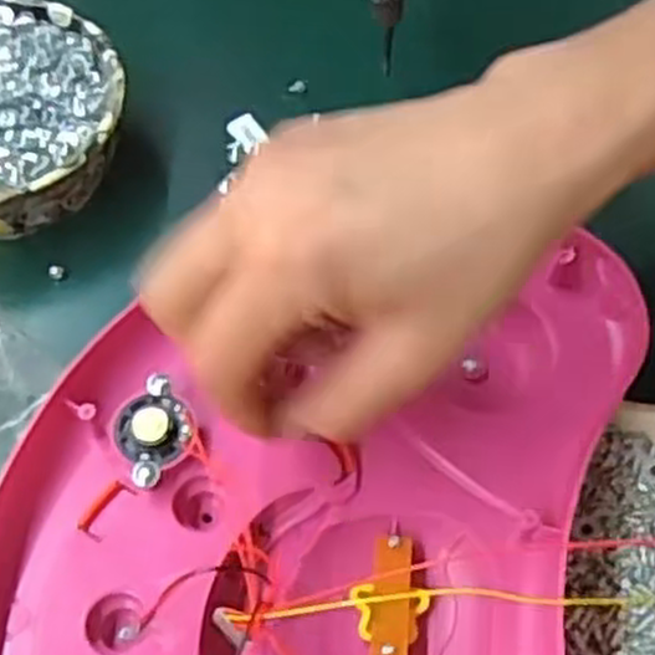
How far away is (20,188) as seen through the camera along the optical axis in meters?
0.393

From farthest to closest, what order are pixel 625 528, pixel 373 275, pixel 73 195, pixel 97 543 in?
pixel 73 195
pixel 625 528
pixel 97 543
pixel 373 275

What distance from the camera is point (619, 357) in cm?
36.8

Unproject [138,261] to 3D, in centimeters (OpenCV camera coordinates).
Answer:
(-8.7, -3.0, 44.3)

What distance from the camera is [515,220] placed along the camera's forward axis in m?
0.267

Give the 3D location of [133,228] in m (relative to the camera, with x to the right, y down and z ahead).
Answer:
(-0.089, -0.046, 0.443)

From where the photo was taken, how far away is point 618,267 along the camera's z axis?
14.89 inches

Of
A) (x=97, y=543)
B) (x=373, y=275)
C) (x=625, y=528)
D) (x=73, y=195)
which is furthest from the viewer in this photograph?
(x=73, y=195)

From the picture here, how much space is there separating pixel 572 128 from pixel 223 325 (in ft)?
0.358

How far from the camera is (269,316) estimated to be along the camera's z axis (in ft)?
0.863

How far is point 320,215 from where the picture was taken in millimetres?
258

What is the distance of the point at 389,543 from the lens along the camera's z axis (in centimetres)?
33.9

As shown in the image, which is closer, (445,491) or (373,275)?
(373,275)

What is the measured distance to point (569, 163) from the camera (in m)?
0.269

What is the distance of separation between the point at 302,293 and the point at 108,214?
20.9 cm

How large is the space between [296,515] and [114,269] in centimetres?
16.0

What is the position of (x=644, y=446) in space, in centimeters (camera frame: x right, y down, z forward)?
(12.2, 4.6, 37.9)

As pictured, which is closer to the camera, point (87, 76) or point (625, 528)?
point (625, 528)

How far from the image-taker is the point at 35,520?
0.337 m

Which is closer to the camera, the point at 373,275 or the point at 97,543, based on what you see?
the point at 373,275

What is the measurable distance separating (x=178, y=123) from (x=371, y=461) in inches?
8.04

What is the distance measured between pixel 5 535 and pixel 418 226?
0.184 m
